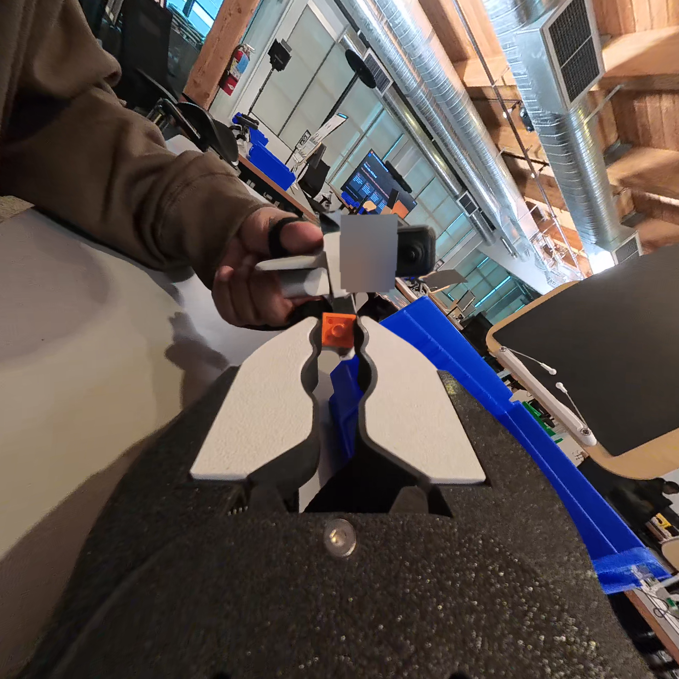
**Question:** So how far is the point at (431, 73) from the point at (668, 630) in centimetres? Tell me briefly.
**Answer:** Best guess: 556.2 centimetres.

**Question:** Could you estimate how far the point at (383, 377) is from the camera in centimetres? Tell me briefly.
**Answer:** It's about 9.2 centimetres away.

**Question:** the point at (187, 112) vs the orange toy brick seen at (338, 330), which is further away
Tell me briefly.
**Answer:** The point at (187, 112), I'd say.

